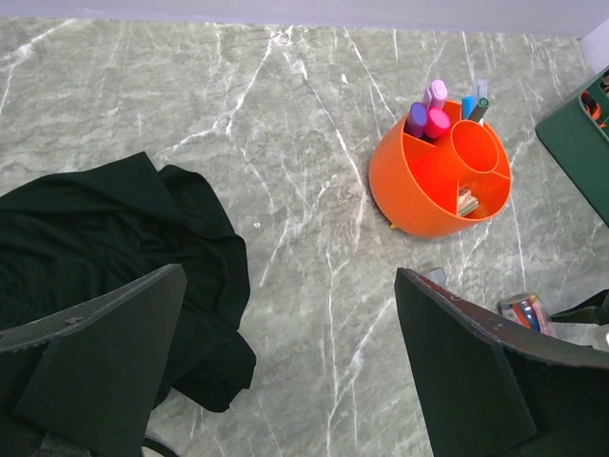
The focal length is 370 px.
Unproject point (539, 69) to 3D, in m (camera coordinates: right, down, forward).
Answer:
(0.440, -0.300, 0.686)

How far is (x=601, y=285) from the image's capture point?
0.56 m

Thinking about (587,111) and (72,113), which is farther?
(587,111)

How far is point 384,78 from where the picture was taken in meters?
0.54

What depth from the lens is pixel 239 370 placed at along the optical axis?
0.31m

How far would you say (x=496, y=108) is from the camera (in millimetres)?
609

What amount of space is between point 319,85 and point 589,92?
46.1 centimetres

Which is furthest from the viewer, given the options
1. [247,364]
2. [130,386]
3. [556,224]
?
[556,224]

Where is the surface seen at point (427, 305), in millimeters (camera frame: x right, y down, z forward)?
(37, 22, 111)

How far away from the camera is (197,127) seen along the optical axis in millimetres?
419

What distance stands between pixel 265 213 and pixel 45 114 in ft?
0.79

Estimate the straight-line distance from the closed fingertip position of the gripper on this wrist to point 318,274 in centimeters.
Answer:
26.7

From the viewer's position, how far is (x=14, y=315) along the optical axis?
266mm

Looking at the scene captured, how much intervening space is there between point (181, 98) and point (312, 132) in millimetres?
160

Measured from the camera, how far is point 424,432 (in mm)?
400

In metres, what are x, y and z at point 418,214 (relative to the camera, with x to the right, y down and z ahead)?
(0.124, -0.018, 0.403)

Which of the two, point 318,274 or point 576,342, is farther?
point 576,342

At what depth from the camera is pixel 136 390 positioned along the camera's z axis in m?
0.11

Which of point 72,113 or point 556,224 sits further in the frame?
point 556,224

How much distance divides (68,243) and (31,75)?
0.21 meters

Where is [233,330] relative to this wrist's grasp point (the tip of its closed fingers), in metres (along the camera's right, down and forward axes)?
(-0.056, 0.071, 0.182)

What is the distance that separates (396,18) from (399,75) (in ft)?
0.32

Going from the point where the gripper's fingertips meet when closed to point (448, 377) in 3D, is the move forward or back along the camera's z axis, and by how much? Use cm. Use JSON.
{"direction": "back", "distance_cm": 5.4}

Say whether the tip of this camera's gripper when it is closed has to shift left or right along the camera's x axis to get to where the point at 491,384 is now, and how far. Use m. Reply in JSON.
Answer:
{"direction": "right", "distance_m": 0.044}

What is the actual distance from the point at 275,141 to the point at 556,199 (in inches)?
18.28

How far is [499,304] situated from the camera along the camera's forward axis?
1.598 ft

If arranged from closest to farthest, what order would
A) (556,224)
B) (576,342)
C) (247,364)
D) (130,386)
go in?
(130,386)
(247,364)
(576,342)
(556,224)
